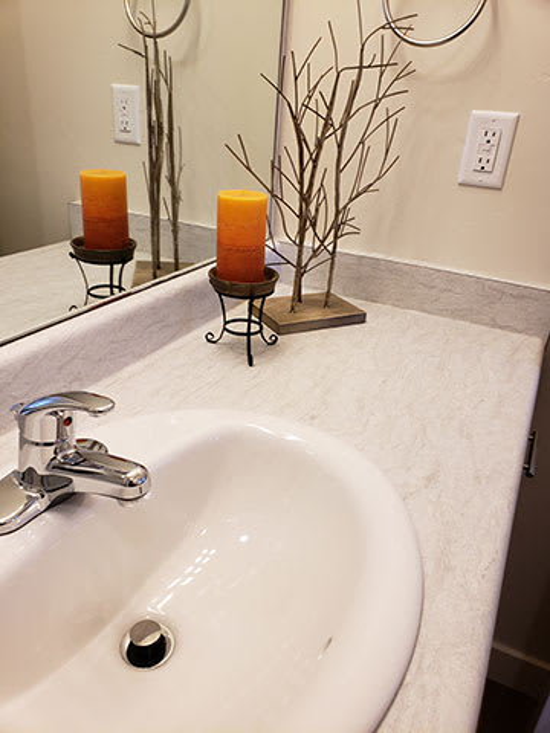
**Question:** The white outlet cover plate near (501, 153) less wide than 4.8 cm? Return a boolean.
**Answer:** False

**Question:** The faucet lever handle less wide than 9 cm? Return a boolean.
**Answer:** True

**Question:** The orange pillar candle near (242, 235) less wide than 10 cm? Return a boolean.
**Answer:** True

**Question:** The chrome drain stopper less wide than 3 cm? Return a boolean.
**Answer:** False

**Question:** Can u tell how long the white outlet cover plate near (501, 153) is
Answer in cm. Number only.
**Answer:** 11.7

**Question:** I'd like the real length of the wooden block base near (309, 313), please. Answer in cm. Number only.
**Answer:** 17.3

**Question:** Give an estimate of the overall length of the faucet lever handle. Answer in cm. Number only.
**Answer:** 9.0

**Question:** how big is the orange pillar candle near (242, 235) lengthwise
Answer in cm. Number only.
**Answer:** 12.4

